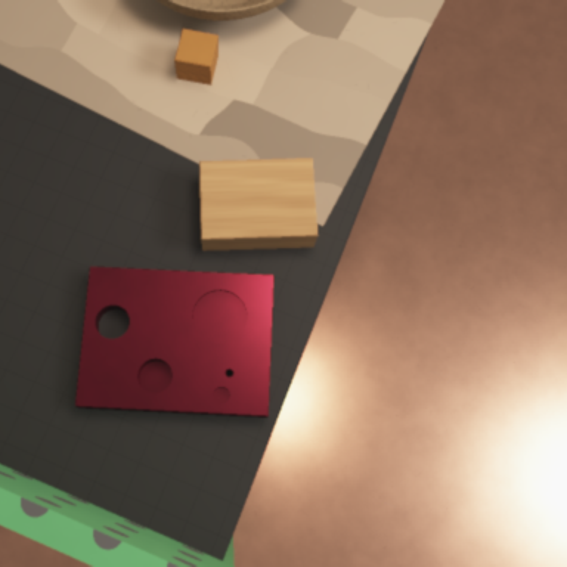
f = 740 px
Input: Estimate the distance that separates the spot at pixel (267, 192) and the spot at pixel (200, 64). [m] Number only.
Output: 0.140
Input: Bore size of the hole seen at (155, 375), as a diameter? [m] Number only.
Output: 0.029
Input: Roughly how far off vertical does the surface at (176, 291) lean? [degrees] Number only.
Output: 90
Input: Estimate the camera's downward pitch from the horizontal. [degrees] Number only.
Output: 74
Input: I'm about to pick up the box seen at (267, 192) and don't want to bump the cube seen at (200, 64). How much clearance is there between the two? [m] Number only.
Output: 0.093
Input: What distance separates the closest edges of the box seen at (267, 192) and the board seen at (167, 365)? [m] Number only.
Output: 0.024
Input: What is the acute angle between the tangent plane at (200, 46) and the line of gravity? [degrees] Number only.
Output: 90
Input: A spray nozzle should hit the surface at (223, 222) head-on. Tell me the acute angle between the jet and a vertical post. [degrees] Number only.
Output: 0
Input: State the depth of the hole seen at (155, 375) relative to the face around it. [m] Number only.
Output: 0.014
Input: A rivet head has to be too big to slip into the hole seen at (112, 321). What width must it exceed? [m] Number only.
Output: 0.030
